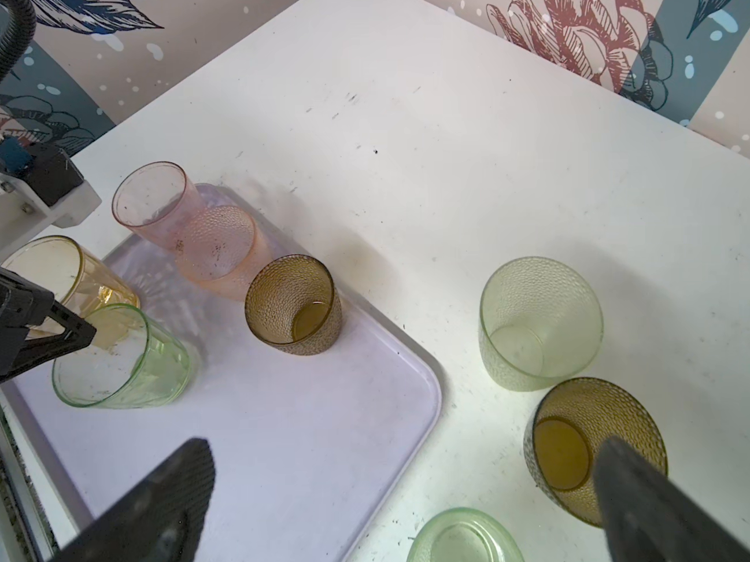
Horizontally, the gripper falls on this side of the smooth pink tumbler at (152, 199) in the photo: right
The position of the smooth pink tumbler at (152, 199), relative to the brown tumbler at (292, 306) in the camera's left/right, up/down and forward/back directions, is 16.6 centimeters to the left, 10.1 centimeters up and 4.6 centimeters forward.
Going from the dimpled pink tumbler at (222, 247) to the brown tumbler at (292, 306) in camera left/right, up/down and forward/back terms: 7.7 centimeters to the right, 5.4 centimeters down and 1.9 centimeters back.
